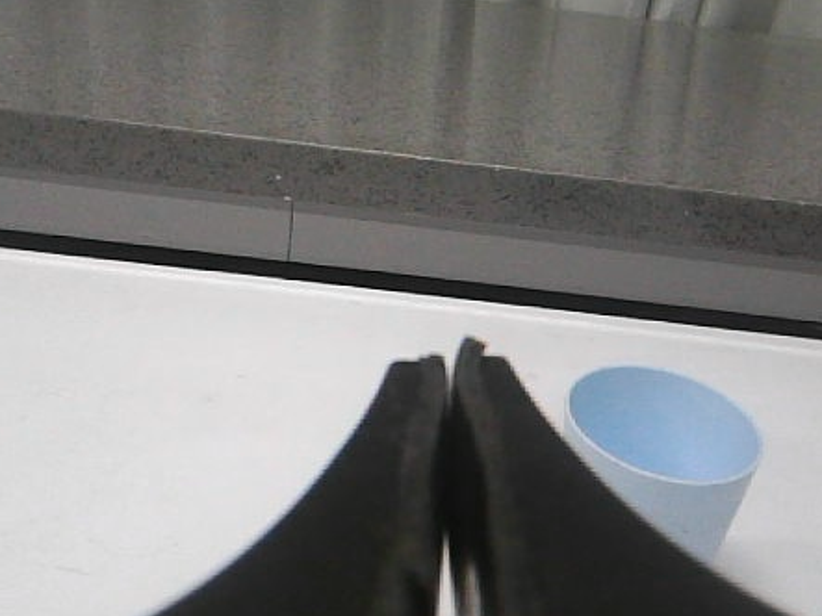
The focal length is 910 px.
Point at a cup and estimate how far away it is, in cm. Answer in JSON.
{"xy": [665, 438], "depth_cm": 39.8}
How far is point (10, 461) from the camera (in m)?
0.41
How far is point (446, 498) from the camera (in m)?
0.11
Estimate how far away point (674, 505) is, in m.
0.33
